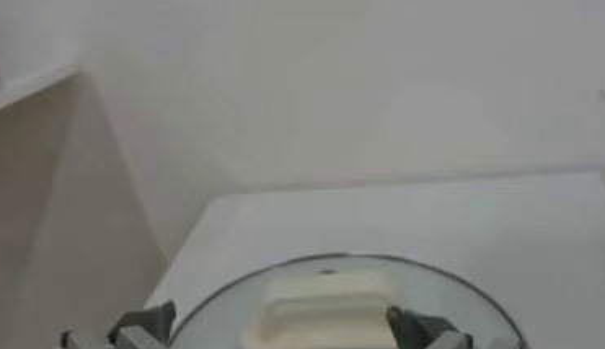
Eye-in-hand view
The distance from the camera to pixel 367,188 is 67.5cm.
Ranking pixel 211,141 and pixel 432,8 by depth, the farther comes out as pixel 211,141.
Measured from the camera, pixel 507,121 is 65.1cm away.
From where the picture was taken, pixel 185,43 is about 67.5cm away.
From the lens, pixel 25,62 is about 72.1cm away.
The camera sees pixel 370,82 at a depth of 65.7cm.
